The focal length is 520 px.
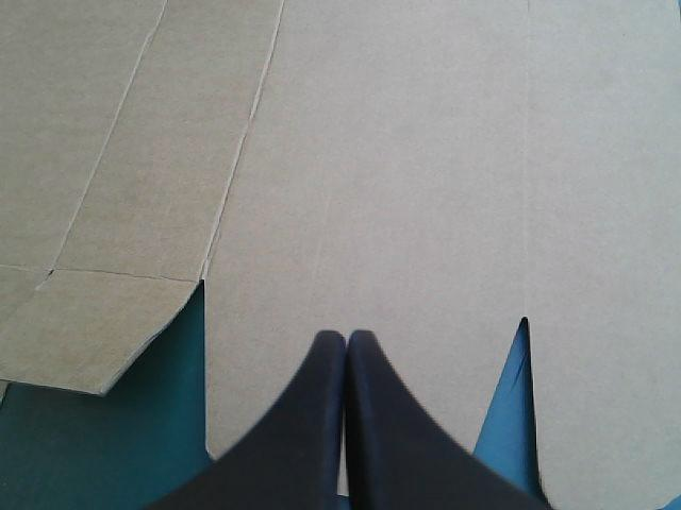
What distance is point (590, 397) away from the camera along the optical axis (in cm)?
26.5

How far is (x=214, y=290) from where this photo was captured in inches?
12.12

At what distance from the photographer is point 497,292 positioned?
292 mm

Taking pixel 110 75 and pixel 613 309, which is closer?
pixel 613 309

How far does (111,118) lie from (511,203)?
0.276 m

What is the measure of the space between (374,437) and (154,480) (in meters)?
0.230

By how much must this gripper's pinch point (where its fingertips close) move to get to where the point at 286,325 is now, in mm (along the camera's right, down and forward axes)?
(-30, 22, 173)

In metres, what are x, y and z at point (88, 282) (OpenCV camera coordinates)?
(-0.148, 0.031, 0.315)

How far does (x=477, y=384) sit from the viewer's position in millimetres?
272

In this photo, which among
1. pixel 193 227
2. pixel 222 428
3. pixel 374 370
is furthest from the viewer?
pixel 193 227

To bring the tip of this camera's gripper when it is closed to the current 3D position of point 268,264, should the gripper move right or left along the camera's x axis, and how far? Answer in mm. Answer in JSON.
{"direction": "left", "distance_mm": 43}

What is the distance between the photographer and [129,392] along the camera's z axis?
0.284 metres

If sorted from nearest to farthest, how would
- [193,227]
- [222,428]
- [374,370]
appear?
1. [374,370]
2. [222,428]
3. [193,227]

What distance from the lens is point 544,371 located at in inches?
10.72

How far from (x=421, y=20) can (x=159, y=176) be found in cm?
21.7

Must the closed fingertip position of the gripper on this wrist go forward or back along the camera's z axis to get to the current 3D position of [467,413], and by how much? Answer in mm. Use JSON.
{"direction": "forward", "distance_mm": 144}

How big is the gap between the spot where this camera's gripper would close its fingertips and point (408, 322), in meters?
0.172

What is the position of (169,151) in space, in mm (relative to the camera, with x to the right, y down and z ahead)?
(-114, -53, 355)

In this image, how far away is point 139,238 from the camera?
32.8cm

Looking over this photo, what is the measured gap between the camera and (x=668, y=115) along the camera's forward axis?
330 mm

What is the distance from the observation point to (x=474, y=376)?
274mm

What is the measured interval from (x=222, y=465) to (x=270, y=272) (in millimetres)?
242

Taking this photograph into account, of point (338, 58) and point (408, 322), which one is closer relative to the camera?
point (408, 322)

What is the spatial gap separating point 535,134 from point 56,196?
311 millimetres

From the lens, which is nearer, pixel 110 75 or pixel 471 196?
pixel 471 196

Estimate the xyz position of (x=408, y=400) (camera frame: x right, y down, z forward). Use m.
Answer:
(0.012, 0.029, 0.089)
